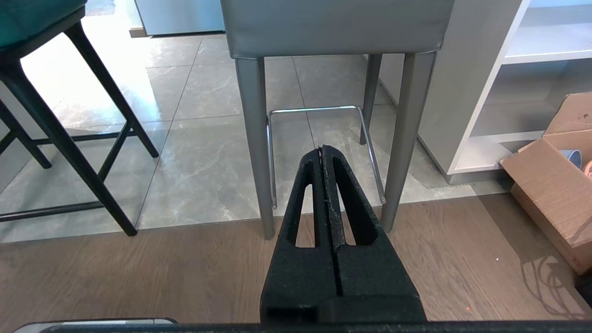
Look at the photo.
Prompt: Estimate depth: the grey stool @ [333, 25].
Response: 0.513 metres or so.

Prompt: Say whether the point at [65, 62] is located less than 4 metres from the camera that shot this. Reply YES or NO.
Response: YES.

Prompt: Which is at a greater distance from the camera, the point at [161, 87] or the point at [507, 159]?
Response: The point at [161, 87] is deeper.

Prompt: Estimate the distance between the camera and the point at [354, 88].
Response: It's 1.589 metres away.

Prompt: The point at [132, 190] — depth?
Response: Approximately 1.062 metres.

Prompt: how far is it the point at [65, 62] to the grey stool @ [333, 25]
Response: 2.121 metres or so.

